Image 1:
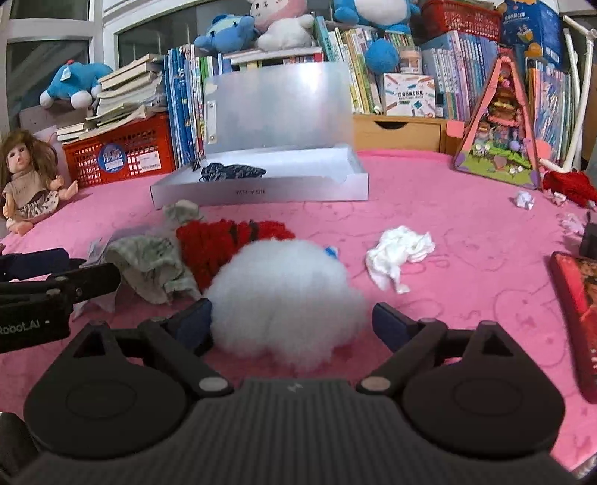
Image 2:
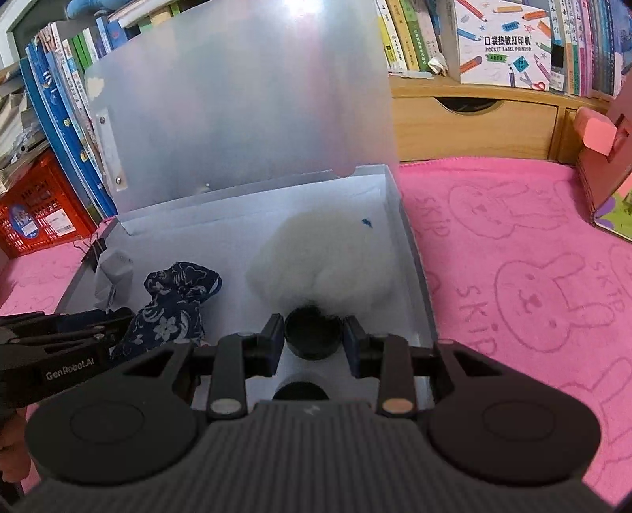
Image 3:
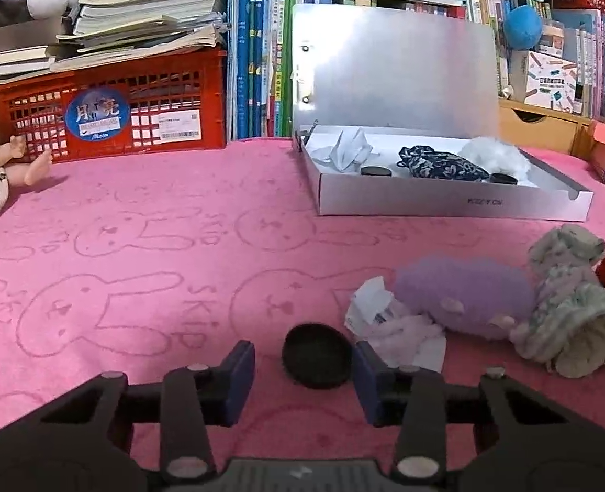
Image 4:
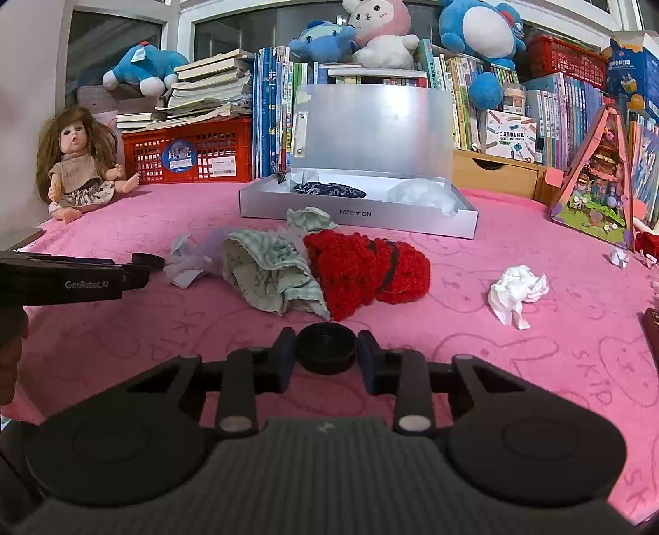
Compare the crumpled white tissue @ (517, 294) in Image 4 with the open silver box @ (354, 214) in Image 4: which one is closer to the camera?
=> crumpled white tissue
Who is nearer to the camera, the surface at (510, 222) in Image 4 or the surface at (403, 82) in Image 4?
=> surface at (510, 222) in Image 4
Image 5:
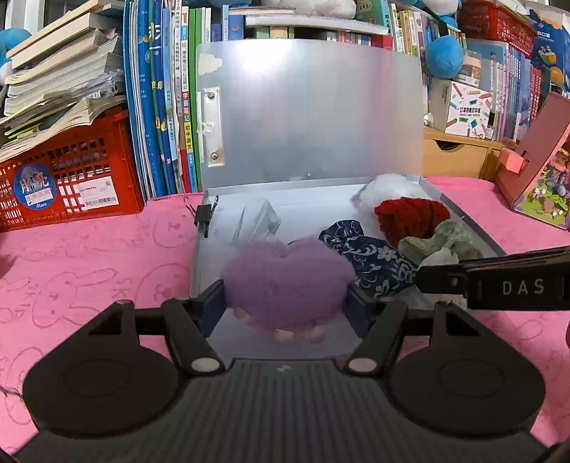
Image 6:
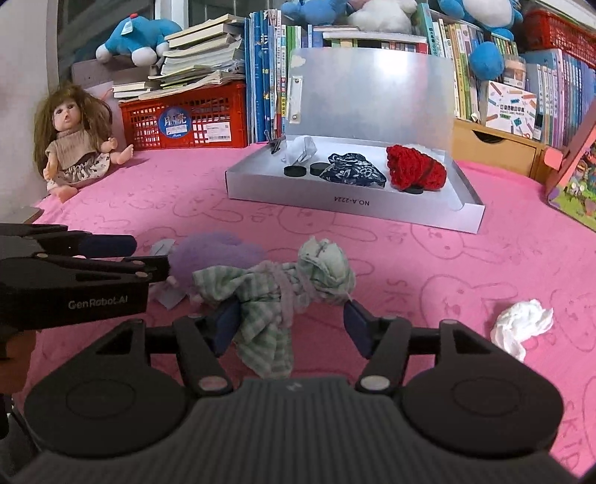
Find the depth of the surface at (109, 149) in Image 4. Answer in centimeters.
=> 50.6
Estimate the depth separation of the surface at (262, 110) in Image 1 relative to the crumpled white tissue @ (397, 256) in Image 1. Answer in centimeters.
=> 33.6
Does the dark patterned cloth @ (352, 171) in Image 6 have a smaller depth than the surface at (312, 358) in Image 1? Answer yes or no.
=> no
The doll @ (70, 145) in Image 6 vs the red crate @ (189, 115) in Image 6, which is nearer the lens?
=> doll
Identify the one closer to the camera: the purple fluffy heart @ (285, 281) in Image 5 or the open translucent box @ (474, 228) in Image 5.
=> purple fluffy heart
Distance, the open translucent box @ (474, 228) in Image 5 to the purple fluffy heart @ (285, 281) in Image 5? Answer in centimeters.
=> 25.8
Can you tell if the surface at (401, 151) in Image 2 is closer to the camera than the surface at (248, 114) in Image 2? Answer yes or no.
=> no
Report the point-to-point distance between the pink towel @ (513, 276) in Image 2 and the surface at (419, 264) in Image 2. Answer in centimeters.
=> 8.7
